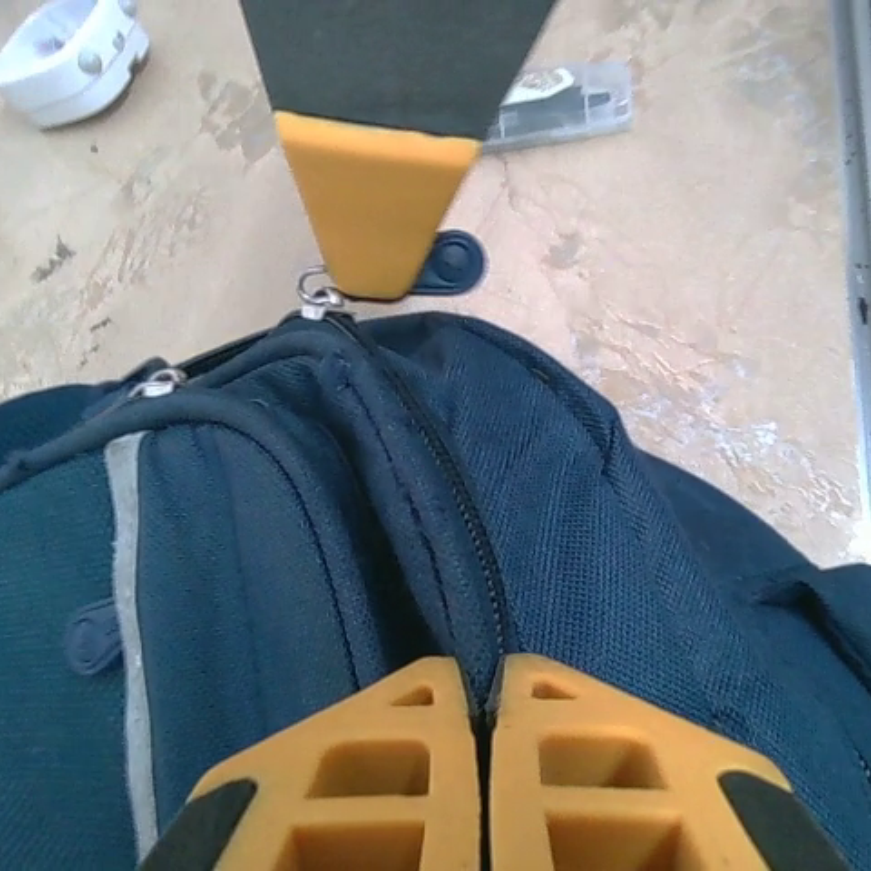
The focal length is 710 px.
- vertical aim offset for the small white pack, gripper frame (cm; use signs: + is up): 6
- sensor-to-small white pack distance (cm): 37
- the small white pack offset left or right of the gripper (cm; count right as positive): 4
